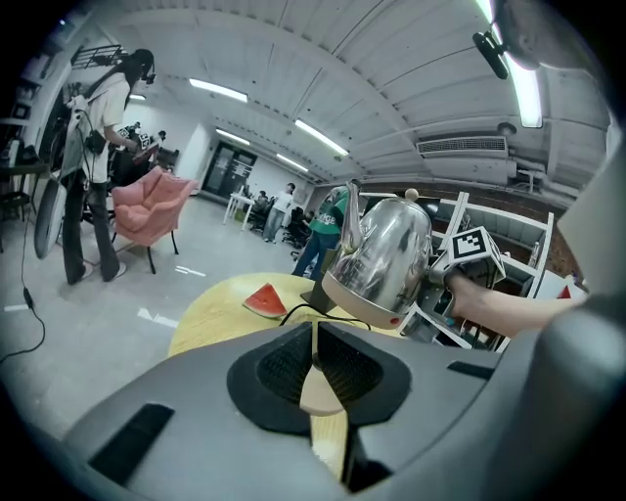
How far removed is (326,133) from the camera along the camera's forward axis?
2.869 meters

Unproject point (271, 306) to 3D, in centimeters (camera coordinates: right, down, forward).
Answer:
(-8.6, 11.8, 28.4)

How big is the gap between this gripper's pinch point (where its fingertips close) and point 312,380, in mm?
150

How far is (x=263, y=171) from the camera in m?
4.506

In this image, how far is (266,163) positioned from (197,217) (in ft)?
9.762

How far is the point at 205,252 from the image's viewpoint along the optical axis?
5.692ft

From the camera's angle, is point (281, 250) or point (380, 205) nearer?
point (380, 205)

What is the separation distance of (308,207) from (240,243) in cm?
296.1

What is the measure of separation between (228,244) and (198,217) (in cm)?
132.8

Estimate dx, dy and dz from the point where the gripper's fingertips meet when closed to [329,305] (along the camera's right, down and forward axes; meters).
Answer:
(0.036, 0.104, 0.284)

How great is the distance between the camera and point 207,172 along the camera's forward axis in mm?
4124

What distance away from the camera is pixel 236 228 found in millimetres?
3308

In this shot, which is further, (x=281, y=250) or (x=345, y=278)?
(x=281, y=250)

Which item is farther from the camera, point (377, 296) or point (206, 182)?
point (206, 182)

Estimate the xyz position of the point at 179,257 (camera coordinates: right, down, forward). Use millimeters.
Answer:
(-1518, 97, 1333)

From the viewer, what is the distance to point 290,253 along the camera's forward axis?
3.369 m

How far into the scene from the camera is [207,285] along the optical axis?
124.0 centimetres

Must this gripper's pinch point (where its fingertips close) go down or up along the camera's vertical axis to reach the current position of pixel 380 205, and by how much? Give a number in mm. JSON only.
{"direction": "up", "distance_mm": 130}

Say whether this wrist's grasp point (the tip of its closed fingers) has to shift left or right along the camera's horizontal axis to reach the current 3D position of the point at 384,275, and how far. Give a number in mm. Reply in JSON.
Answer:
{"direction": "right", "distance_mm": 90}

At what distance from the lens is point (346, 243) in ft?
0.720

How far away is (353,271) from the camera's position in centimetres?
20.5

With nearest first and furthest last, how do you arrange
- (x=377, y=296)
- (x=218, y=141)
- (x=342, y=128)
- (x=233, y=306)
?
(x=377, y=296) → (x=233, y=306) → (x=342, y=128) → (x=218, y=141)

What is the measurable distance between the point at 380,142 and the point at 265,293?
3.313 meters

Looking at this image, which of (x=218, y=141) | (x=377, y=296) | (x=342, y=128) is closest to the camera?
(x=377, y=296)

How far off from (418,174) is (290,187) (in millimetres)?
2860

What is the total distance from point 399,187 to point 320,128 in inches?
85.89

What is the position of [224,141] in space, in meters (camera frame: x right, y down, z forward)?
(-3.095, -3.768, 3.994)
